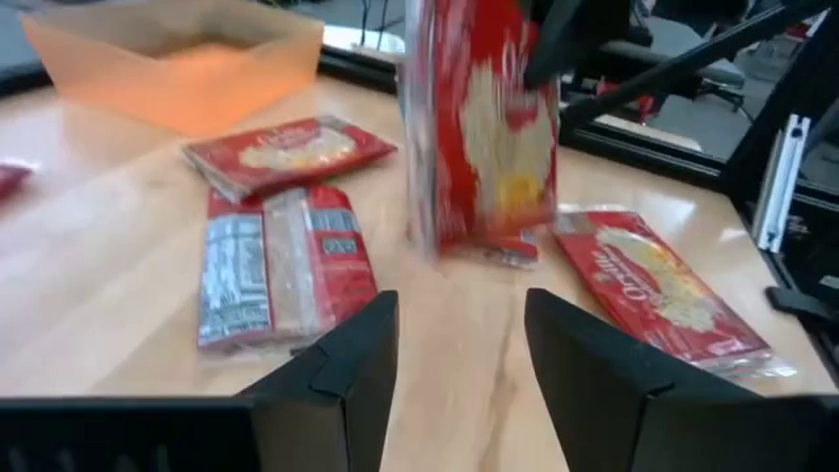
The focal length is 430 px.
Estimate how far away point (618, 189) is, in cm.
47.2
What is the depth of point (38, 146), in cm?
34.6
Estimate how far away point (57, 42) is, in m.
0.373
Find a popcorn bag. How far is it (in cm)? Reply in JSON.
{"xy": [254, 163], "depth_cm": 35.2}
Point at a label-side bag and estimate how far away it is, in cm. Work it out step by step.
Pixel: (653, 295)
Edge pixels: (567, 209), (737, 377)
Size in the image = sqrt((737 - 567)**2 + (377 - 209)**2) = 239 px
Physical size ~ 17.7 cm
Depth = focal length * physical size / size in the image = 430 * 17.7 / 239 = 31.8 cm
